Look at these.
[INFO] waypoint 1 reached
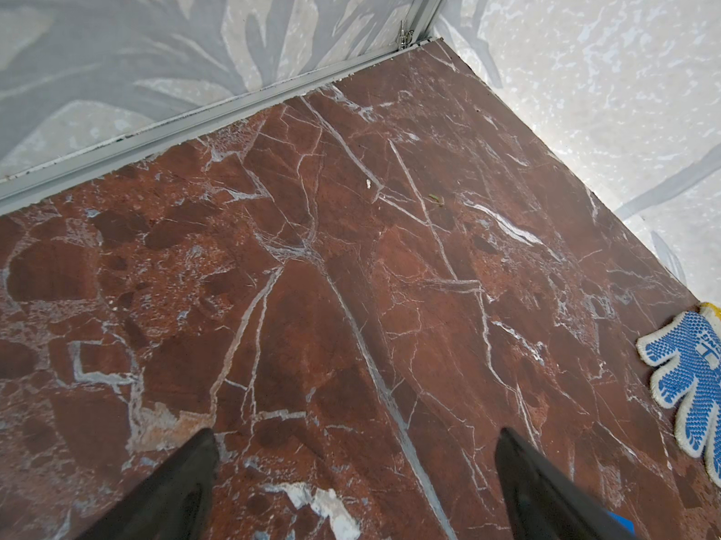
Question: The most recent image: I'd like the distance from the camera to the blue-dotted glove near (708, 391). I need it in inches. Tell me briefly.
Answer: 12.8 inches.

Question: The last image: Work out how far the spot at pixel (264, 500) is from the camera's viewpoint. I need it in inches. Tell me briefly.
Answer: 5.9 inches.

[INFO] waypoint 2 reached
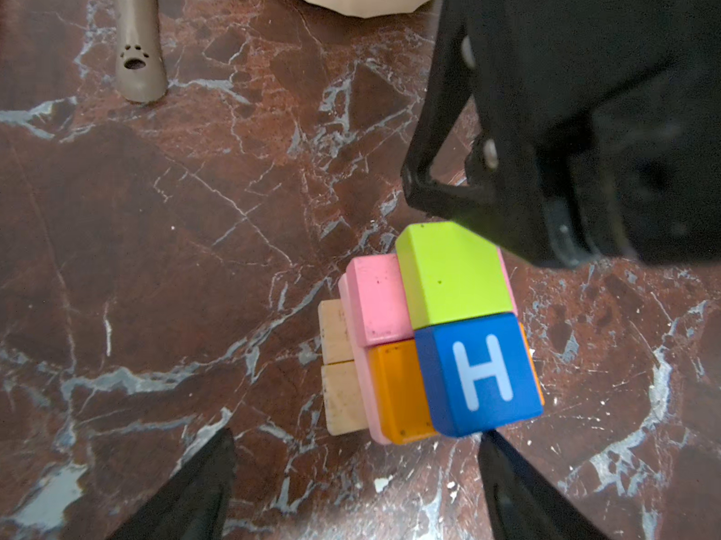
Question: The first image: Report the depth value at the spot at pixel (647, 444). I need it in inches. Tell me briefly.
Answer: Its depth is about 10.6 inches.

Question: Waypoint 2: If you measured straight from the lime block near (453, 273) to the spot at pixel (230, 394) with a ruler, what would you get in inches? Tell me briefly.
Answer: It comes to 3.9 inches.

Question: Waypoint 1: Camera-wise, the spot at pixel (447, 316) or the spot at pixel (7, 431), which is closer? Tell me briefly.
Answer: The spot at pixel (7, 431) is nearer.

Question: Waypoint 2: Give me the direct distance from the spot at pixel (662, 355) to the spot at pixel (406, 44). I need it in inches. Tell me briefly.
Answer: roughly 9.5 inches

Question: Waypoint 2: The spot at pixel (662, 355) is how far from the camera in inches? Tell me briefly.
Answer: Roughly 7.3 inches from the viewpoint.

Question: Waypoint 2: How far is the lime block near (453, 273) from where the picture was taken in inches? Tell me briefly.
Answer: Roughly 3.8 inches from the viewpoint.

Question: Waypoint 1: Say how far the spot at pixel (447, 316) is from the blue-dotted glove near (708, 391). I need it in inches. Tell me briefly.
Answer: I'd say 12.6 inches.

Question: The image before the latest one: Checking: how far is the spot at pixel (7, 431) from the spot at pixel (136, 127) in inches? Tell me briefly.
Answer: 8.5 inches

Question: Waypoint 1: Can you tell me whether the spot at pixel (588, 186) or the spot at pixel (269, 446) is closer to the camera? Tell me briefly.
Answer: The spot at pixel (269, 446) is closer.

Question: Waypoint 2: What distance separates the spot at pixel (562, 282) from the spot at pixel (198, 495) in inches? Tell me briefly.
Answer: It comes to 7.7 inches.

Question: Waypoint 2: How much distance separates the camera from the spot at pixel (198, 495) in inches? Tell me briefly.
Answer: It's roughly 2.8 inches from the lens.

